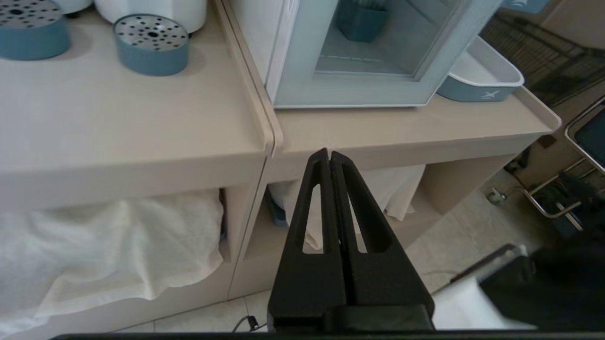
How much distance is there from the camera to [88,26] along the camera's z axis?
0.570 meters

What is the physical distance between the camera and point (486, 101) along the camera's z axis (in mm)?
847

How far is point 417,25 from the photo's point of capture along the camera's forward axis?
621mm

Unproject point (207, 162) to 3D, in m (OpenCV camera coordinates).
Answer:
(-0.146, -0.015, 0.475)

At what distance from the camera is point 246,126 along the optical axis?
20.44 inches

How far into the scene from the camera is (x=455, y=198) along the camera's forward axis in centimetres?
115.7

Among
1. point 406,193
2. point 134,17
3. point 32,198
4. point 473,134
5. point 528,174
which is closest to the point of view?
point 32,198

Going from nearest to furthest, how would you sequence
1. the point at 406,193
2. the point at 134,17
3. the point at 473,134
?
the point at 134,17
the point at 473,134
the point at 406,193

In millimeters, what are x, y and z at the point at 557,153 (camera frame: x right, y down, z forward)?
(1771, -126, 2102)

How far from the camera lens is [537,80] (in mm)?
2096

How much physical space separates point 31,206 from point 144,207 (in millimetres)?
267

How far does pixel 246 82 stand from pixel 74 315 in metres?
0.757

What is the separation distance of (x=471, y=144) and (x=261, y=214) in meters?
0.628

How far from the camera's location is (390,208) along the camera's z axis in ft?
3.613

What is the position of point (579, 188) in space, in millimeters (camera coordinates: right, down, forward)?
(1734, 106, 1893)

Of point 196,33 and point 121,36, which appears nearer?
point 121,36

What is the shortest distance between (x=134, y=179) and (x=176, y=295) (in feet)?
1.971

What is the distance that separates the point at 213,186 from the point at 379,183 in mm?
574

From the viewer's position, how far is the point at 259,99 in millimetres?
527

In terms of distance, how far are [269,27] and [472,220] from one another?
193.7 cm

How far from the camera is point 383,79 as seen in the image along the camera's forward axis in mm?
595

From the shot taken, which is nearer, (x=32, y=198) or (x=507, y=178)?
(x=32, y=198)

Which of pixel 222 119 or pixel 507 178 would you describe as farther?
pixel 507 178
